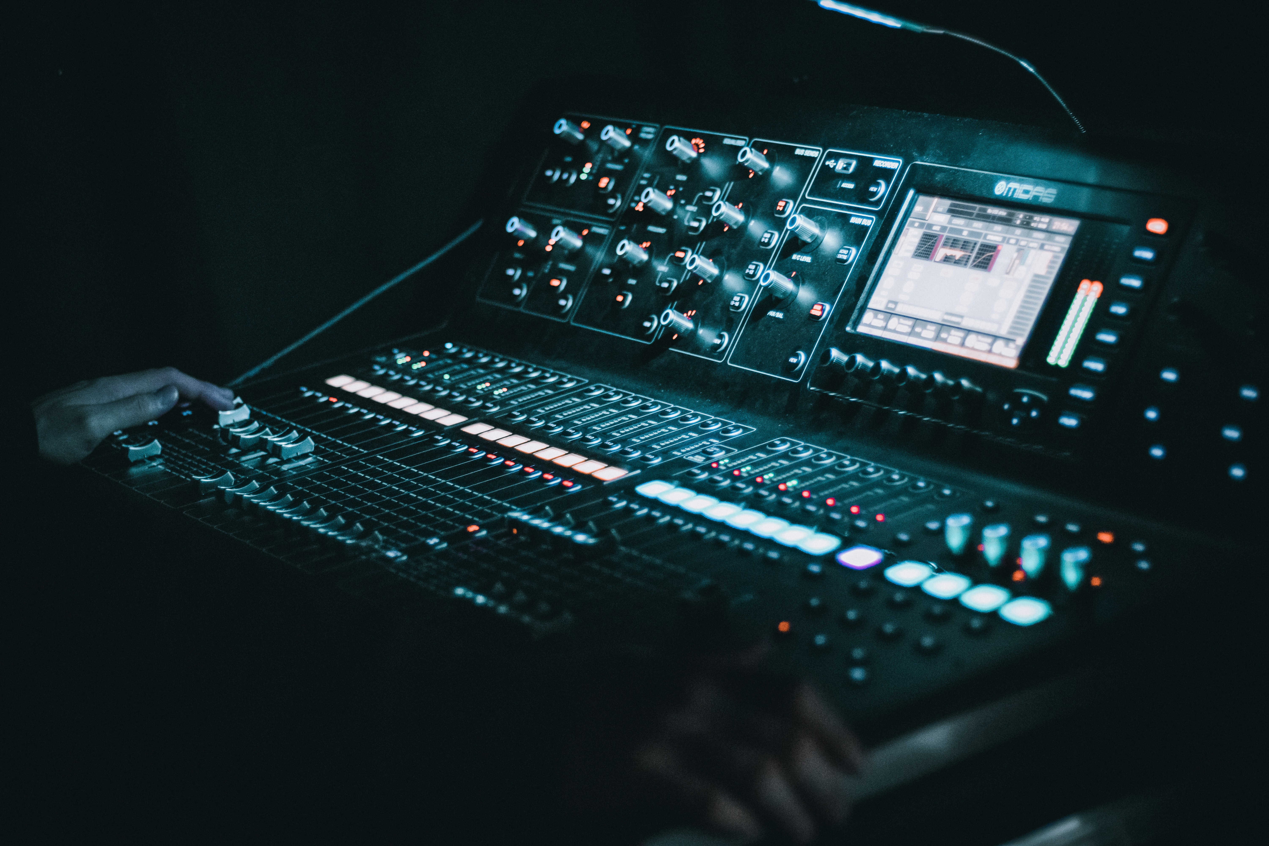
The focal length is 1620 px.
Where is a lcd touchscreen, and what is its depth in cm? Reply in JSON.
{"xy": [967, 278], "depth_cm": 102.8}
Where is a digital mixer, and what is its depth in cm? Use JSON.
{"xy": [787, 400], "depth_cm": 108.5}
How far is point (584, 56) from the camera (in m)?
1.473
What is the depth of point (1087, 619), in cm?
83.3
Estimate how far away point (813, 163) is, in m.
1.140
